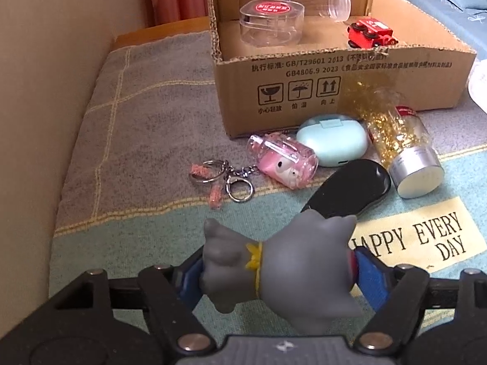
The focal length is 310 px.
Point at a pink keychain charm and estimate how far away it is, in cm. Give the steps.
Position in the image: (289, 162)
Edge pixels: (249, 139), (313, 175)
Size in the image = sqrt((313 - 249)^2 + (175 - 139)^2) = 73 px
Physical size: about 5.5 cm
Depth = focal length * physical size / size in the image = 310 * 5.5 / 73 = 23.4 cm
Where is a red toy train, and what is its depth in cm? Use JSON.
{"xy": [367, 33], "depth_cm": 31.2}
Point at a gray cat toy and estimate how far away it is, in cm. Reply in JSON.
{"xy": [303, 271], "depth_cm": 12.0}
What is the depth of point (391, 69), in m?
0.24
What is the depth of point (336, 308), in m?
0.12
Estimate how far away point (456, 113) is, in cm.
30.2
